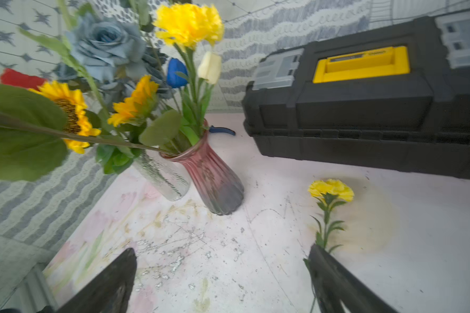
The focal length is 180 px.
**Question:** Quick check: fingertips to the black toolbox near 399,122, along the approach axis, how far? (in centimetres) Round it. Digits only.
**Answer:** 20

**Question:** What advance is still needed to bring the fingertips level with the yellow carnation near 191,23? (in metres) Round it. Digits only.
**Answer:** 0.14

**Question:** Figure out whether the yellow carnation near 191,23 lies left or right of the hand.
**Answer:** left

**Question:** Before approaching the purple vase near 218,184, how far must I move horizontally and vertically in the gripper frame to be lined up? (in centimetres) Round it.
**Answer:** left: 1; down: 12

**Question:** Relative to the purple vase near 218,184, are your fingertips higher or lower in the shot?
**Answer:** lower

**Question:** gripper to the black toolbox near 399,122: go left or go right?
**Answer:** right

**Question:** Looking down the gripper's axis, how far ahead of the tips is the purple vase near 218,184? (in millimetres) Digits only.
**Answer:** 235

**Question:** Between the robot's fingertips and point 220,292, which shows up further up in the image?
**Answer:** the robot's fingertips

